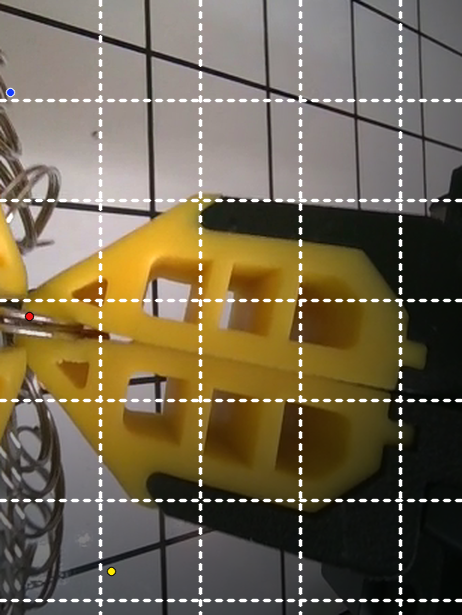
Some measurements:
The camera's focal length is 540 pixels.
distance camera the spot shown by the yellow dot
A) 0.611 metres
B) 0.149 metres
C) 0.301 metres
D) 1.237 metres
C) 0.301 metres
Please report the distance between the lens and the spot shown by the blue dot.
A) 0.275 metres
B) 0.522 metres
A) 0.275 metres
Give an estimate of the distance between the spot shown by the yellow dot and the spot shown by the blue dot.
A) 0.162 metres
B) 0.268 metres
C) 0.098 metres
B) 0.268 metres
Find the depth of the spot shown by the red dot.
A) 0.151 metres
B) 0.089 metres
B) 0.089 metres
